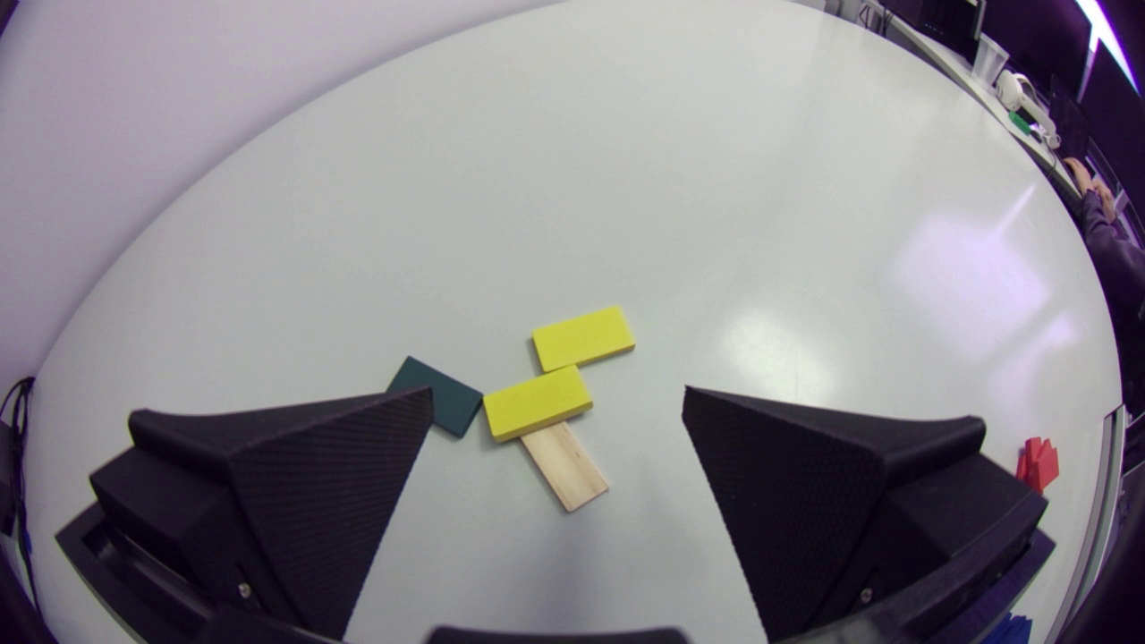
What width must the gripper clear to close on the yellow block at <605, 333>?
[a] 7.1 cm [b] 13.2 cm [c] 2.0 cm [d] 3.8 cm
c

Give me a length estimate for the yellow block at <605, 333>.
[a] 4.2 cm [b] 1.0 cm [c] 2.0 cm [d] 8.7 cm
a

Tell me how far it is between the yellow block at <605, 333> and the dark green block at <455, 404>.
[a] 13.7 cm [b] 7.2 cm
b

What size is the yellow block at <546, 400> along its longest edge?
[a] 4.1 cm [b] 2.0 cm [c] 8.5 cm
a

